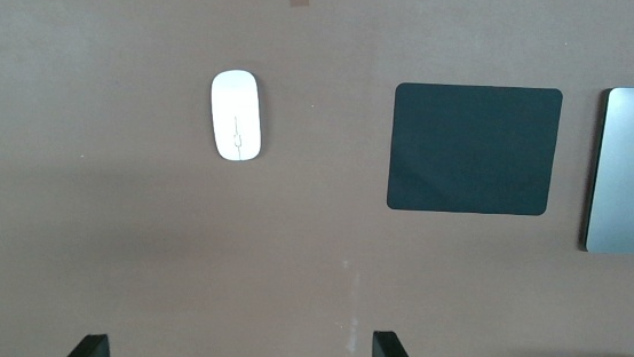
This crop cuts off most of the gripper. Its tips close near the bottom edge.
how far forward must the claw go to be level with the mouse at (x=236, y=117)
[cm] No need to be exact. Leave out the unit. 40
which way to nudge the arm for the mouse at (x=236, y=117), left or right left
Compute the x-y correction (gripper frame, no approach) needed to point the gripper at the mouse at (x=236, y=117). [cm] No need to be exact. left by 3, up by 10
